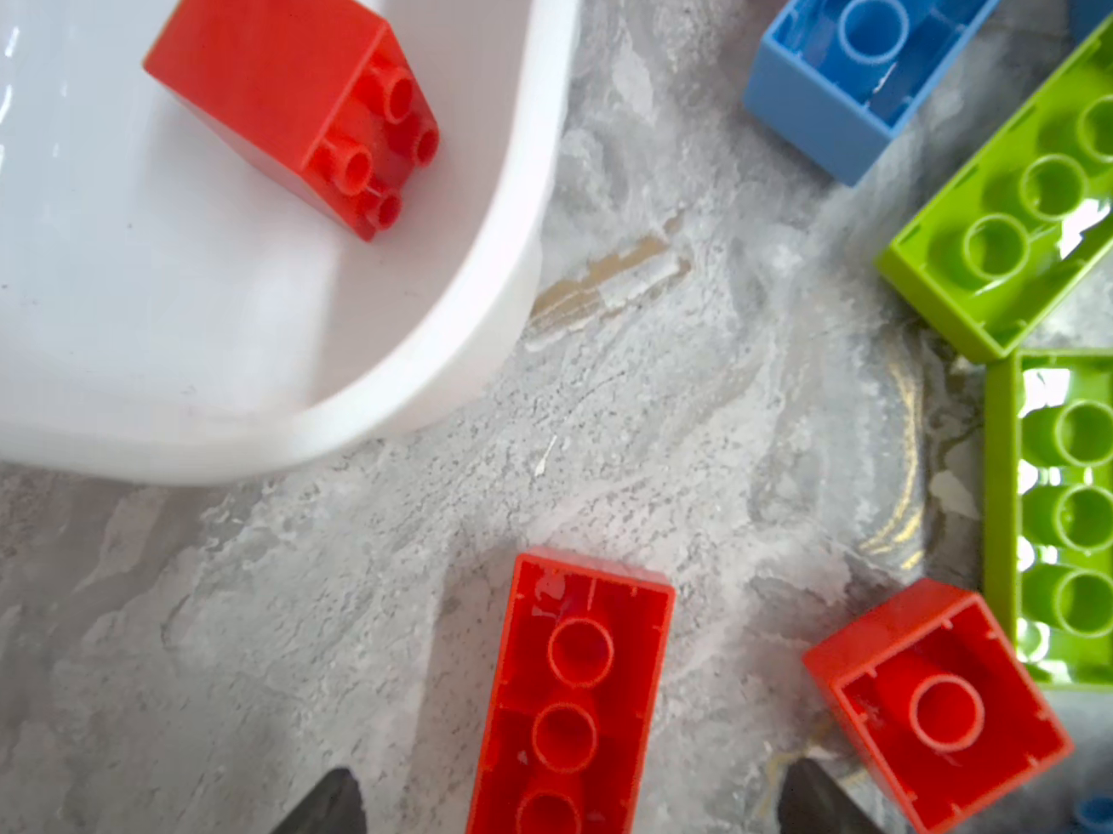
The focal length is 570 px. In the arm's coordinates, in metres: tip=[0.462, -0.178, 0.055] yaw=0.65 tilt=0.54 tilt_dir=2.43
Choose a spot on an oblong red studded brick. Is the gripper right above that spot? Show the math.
Oblong red studded brick: pixel (567, 738)
Where the gripper would land: (575, 748)
Error right in the image ≈ -0.002 m
Error up in the image ≈ 0.000 m
Image right, in the arm's axes = (cos(yaw), sin(yaw)) = (cos(0.65), sin(0.65)) = (0.796, 0.605)
Image up, in the arm's axes = (-sin(yaw), cos(yaw)) = (-0.605, 0.796)
Move = error right × image right + error up × image up = -0.002 × (0.796, 0.605) + 0.000 × (-0.605, 0.796) = (-0.002, -0.001) m
Goal = tip + move = (0.462, -0.178) + (-0.002, -0.001) = (0.460, -0.179) m
Length of the move = √((-0.002)² + (-0.001)²) = 0.002 m
Lined up (within 0.02 m)? 0.002 < 0.02, so yes
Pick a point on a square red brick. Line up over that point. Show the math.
Square red brick: pixel (275, 58)
Where the gripper would land: (575, 748)
Error right in the image ≈ -0.053 m
Error up in the image ≈ 0.125 m
Image right, in the arm's axes = (cos(yaw), sin(yaw)) = (cos(0.65), sin(0.65)) = (0.796, 0.605)
Image up, in the arm's axes = (-sin(yaw), cos(yaw)) = (-0.605, 0.796)
Move = error right × image right + error up × image up = -0.053 × (0.796, 0.605) + 0.125 × (-0.605, 0.796) = (-0.118, 0.067) m
Goal = tip + move = (0.462, -0.178) + (-0.118, 0.067) = (0.344, -0.111) m
Length of the move = √((-0.118)² + 0.067²) = 0.136 m
Already lined up (within 0.02 m)? 0.136 ≥ 0.02, so no
